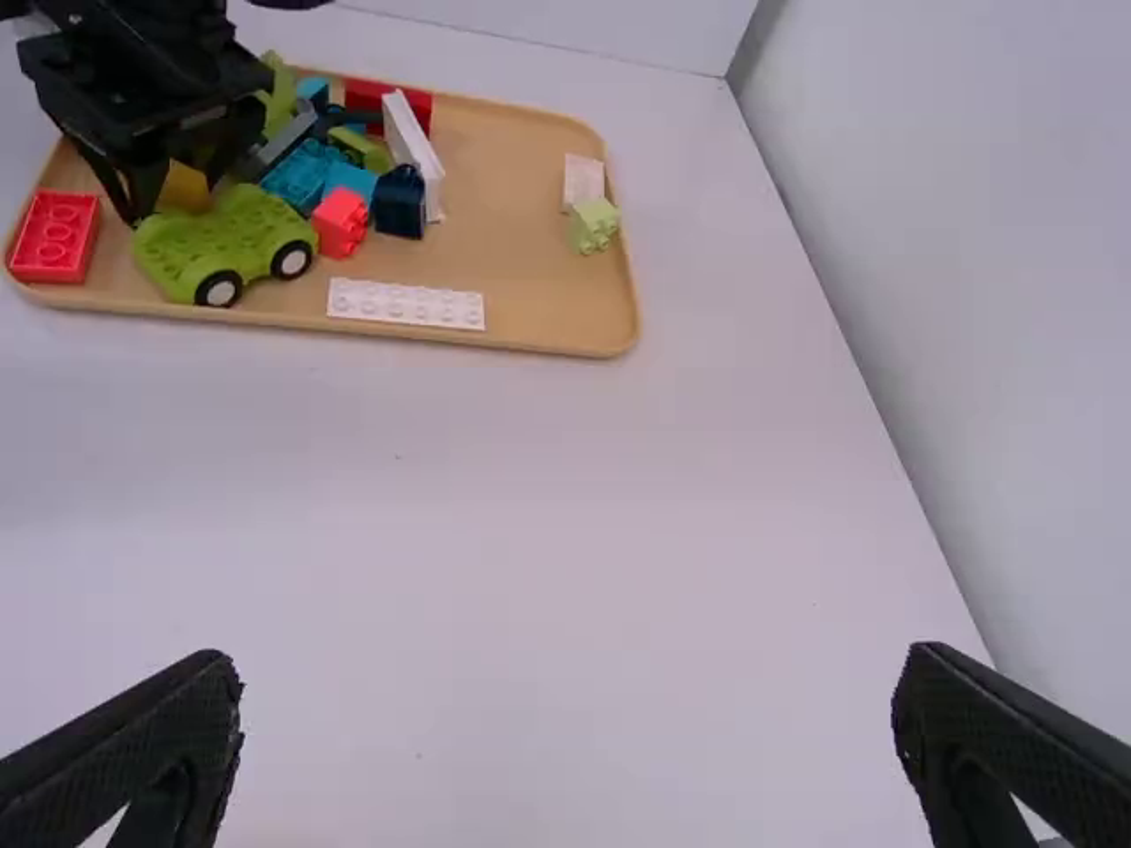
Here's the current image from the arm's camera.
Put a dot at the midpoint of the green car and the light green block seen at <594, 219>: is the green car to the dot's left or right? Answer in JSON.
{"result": "left"}
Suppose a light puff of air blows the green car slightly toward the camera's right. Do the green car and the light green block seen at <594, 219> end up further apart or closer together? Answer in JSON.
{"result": "closer together"}
